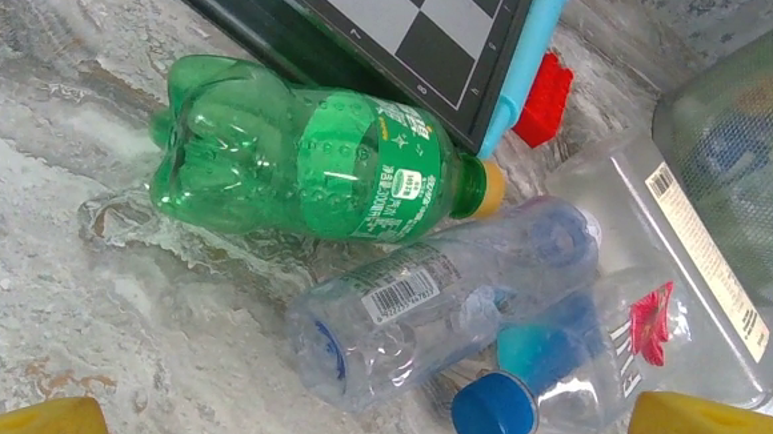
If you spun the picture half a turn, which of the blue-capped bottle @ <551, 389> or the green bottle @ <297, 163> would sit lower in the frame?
The green bottle.
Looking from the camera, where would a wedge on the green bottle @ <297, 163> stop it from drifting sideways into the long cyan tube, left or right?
Right.
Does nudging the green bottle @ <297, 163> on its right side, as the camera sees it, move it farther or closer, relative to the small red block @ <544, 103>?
Farther.
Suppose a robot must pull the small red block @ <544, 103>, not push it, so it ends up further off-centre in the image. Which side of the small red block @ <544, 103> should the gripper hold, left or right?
Right.
